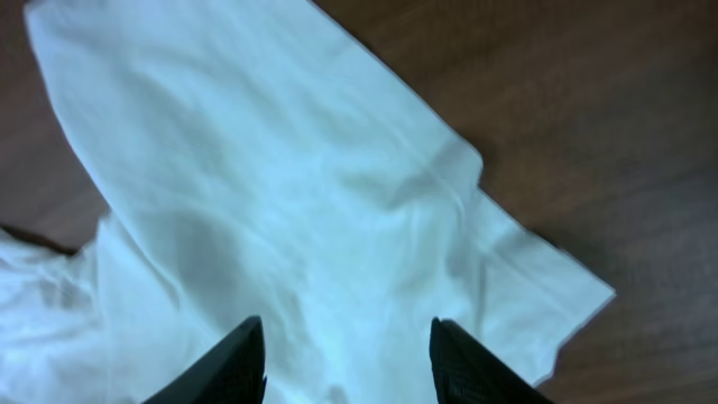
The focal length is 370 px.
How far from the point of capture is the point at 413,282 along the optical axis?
23.7 cm

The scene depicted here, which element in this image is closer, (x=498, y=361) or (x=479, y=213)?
(x=498, y=361)

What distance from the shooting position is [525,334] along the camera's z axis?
0.228 m

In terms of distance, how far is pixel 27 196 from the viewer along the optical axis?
0.957ft

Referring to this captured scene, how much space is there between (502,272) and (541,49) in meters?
0.129

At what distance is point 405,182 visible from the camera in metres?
0.225

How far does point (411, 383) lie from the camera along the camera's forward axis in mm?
252

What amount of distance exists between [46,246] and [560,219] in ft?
1.268

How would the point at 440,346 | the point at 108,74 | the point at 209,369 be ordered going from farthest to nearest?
the point at 108,74 > the point at 440,346 > the point at 209,369

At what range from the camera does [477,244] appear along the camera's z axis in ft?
0.733

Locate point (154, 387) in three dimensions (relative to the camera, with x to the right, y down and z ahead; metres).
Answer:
(-0.171, 0.159, 0.306)

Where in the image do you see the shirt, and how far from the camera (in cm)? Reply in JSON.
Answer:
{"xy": [281, 202], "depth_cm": 24.6}

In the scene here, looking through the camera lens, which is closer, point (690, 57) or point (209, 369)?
point (209, 369)

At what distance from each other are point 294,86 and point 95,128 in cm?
15.8

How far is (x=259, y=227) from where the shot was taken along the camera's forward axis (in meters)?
0.253

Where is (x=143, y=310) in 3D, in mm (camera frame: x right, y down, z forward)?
(-171, 88, 290)

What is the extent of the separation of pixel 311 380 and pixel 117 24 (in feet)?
0.936

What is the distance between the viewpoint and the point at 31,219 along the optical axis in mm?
296
